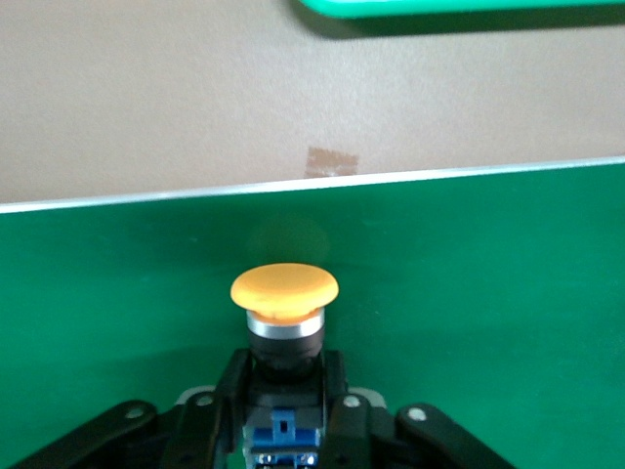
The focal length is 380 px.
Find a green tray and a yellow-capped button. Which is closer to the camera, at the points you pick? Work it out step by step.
Green tray: pixel (479, 308), depth: about 16.2 cm
Yellow-capped button: pixel (280, 292), depth: about 13.3 cm
Comparison: 13.3 < 16.2
Closer: yellow-capped button
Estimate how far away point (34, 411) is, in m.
0.167
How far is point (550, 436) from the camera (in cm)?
17.7
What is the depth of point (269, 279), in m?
0.141
